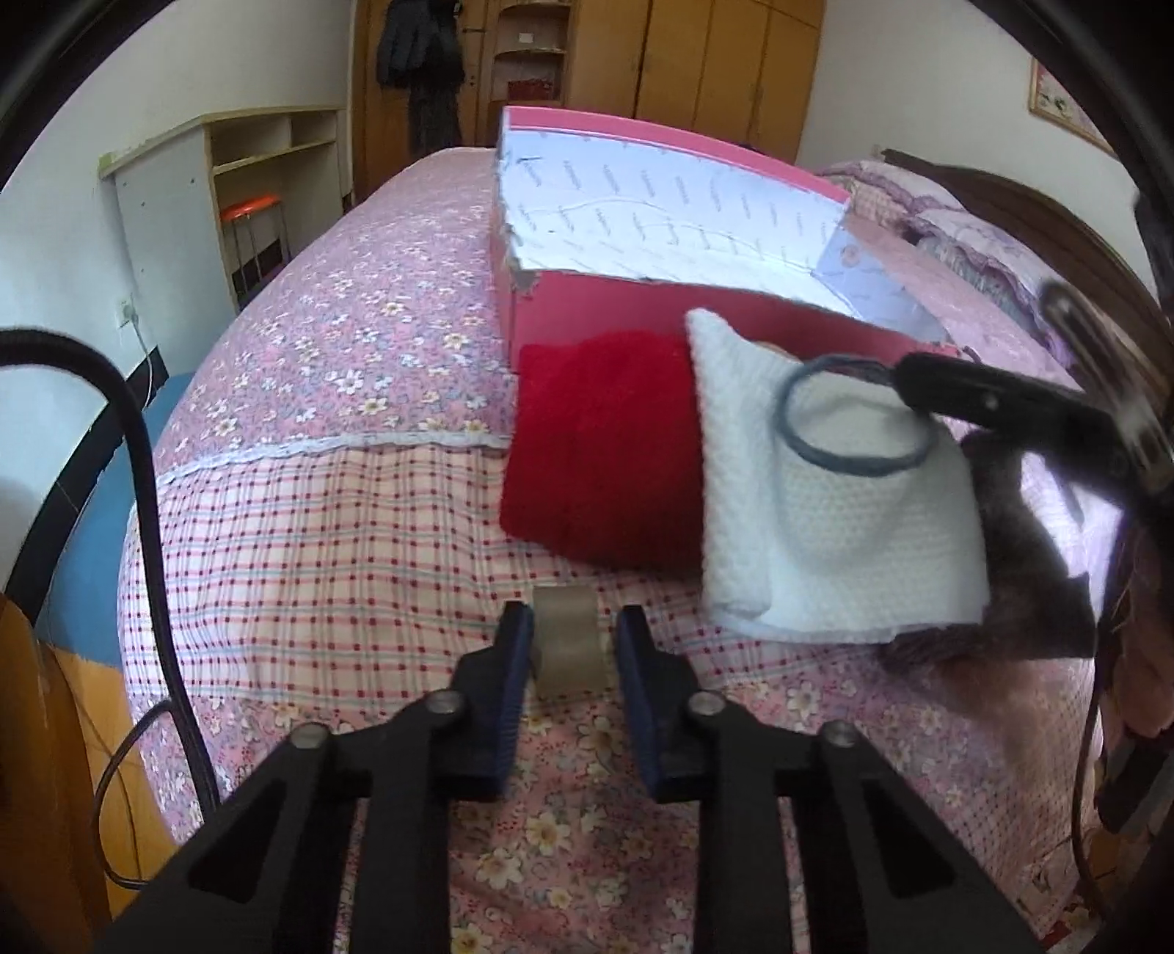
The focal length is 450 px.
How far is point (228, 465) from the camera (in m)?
0.15
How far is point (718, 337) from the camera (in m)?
0.14
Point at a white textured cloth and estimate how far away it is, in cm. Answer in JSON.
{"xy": [813, 555], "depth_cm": 11.4}
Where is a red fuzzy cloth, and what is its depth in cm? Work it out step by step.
Position in the image: (605, 455)
Edge pixels: (512, 442), (701, 454)
Span in the image = √((701 − 512)² + (454 − 442)²) = 189 px
Actual span ≈ 5.7 cm
Distance from the camera = focal length × actual span ÷ span in the image = 450 × 5.7 ÷ 189 = 13.6 cm
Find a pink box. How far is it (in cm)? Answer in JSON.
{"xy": [621, 223], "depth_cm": 28.8}
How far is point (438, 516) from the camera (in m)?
0.15
